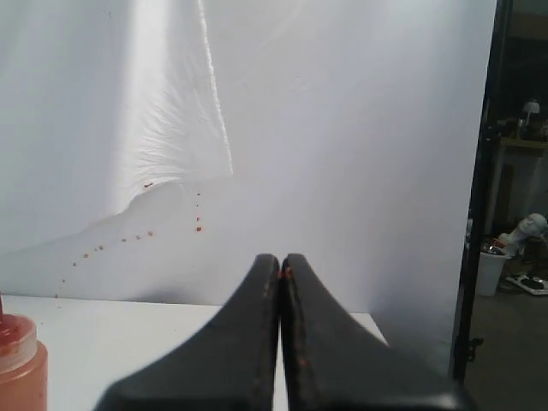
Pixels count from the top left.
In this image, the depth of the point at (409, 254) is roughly 76 cm.
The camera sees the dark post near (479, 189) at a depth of 72 cm.
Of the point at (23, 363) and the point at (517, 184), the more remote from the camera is the point at (517, 184).
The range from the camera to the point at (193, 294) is 77 cm.
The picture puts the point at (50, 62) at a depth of 64 cm.
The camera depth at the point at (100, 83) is 64 cm.
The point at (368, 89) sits 70 cm from the camera.
